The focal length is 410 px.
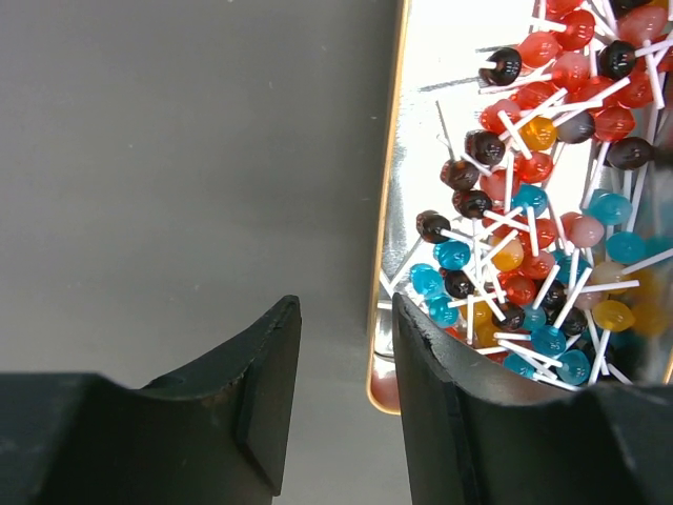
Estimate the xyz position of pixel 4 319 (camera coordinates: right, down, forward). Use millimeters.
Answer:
(-188, 37, 226)

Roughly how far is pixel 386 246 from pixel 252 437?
0.443 feet

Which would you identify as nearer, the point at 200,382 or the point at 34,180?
the point at 200,382

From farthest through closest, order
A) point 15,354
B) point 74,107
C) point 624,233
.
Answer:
point 15,354, point 74,107, point 624,233

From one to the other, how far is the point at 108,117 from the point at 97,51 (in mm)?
29

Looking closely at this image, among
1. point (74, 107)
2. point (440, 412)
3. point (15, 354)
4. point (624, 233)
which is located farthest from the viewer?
point (15, 354)

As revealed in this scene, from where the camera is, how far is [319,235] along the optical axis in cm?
20.2

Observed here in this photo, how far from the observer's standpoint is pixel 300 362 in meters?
0.220

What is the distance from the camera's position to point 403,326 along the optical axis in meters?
0.114

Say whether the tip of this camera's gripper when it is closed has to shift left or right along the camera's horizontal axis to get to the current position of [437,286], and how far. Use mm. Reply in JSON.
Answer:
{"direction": "right", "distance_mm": 43}

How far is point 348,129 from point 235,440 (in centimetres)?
15.2

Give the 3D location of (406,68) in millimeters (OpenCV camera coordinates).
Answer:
(28, -80, 178)

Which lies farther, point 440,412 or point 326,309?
point 326,309

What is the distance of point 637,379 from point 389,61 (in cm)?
17.5

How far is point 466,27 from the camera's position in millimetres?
172

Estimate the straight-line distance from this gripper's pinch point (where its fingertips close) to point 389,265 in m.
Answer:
0.058

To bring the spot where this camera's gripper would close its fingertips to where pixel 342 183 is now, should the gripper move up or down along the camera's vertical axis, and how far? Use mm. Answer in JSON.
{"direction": "up", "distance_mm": 52}

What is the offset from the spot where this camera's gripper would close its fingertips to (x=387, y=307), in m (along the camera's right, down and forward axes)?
(0.022, 0.008, 0.054)

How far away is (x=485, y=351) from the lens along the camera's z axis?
0.620 ft

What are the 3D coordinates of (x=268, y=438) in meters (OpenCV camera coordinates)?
(-0.016, 0.041, 0.091)

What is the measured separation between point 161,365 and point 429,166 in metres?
0.178

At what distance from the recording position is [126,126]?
0.638ft

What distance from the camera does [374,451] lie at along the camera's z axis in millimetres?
231

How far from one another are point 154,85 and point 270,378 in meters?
0.160

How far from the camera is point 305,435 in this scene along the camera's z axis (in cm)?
23.1

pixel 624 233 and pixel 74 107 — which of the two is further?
pixel 74 107

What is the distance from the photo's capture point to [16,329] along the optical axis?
227 millimetres
